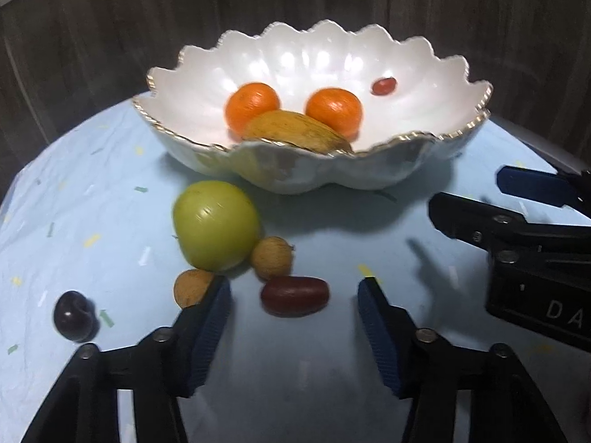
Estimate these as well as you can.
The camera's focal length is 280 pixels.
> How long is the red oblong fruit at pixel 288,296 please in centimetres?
3 centimeters
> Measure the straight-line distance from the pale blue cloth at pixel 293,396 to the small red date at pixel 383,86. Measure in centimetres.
28 centimeters
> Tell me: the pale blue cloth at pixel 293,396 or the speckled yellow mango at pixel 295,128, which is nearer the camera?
the pale blue cloth
